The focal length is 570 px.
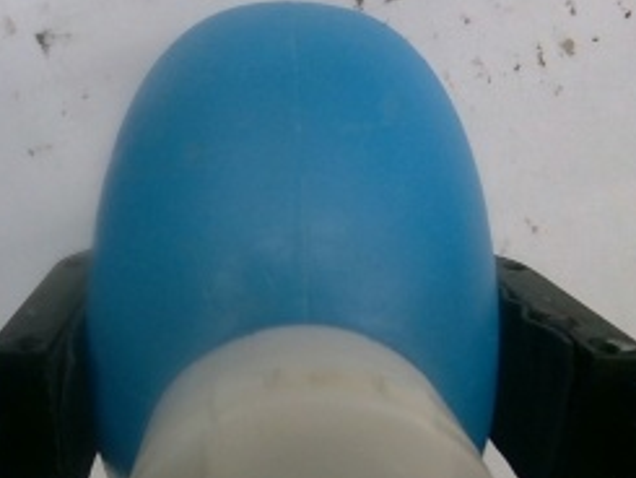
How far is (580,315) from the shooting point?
0.283 feet

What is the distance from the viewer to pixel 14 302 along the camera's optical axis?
0.223 metres

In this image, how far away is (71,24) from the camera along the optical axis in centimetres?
20.0

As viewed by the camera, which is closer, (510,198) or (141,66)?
(141,66)

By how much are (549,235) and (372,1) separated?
0.117 metres

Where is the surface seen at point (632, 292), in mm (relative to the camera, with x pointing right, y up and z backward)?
(128, -22, -256)

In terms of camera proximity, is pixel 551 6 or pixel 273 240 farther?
pixel 551 6

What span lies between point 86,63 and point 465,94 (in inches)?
5.68

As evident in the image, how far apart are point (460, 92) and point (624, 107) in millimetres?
63

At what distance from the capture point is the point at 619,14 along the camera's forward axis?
0.737 feet

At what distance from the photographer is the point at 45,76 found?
0.666ft

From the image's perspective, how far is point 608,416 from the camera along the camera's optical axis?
0.077 meters

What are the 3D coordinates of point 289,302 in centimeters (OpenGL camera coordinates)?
(-0.4, -0.8, -7.0)

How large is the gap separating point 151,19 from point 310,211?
16.3 centimetres

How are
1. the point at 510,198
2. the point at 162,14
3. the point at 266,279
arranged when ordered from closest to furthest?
the point at 266,279 < the point at 162,14 < the point at 510,198

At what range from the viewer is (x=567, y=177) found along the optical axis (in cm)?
23.9

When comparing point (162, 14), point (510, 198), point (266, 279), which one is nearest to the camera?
point (266, 279)

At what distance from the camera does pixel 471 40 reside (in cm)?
22.0

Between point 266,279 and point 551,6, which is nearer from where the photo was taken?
point 266,279

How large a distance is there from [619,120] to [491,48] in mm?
58

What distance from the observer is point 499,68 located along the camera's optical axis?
0.736 ft

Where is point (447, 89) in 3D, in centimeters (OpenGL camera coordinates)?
(4.8, 5.6, -22.3)

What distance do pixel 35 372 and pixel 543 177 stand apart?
8.47 inches
